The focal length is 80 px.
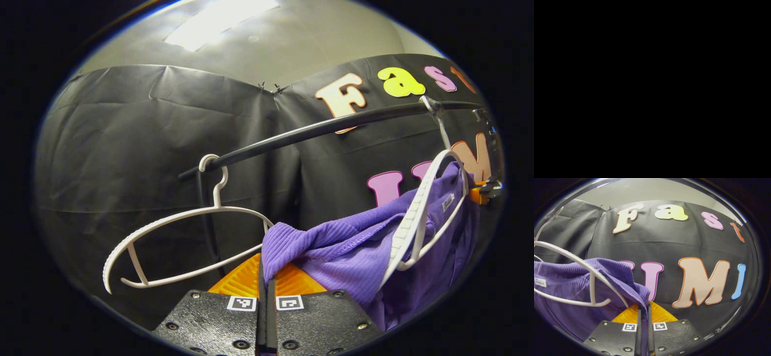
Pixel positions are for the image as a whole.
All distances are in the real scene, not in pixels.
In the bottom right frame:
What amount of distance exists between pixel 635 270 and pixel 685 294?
0.302 meters

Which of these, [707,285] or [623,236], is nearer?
[707,285]

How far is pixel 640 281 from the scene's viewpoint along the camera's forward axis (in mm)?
411

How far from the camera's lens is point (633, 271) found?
42.7 centimetres

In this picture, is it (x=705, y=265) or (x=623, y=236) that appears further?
(x=623, y=236)

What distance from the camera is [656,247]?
0.414 metres

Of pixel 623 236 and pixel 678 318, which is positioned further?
pixel 623 236

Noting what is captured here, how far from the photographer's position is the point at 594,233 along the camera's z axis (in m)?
0.513

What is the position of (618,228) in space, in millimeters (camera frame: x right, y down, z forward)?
(-258, -349, 507)

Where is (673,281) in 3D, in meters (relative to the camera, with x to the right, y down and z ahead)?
(0.105, 0.078, 0.371)

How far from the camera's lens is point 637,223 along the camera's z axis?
0.478 meters

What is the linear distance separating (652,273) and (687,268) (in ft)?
0.582

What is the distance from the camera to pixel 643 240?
440 millimetres

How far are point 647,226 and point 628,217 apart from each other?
0.229 meters

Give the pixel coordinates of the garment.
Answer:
(583, 282)

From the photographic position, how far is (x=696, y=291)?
1.113 feet

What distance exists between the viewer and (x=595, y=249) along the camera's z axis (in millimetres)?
489

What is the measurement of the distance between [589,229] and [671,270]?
783 millimetres
